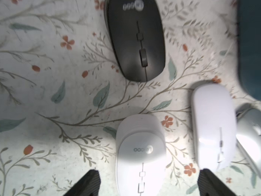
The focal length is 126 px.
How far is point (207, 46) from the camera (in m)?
0.17
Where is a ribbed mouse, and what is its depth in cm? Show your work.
Location: (141, 157)
Endpoints: (116, 157), (166, 158)
Span in pixels = √((166 − 116)² + (158 − 157)²) = 50 px
Real span ≈ 5.5 cm
Depth = focal length × real span / span in pixels = 126 × 5.5 / 50 = 13.9 cm
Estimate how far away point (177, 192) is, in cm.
17.5
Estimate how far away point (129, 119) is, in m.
0.14
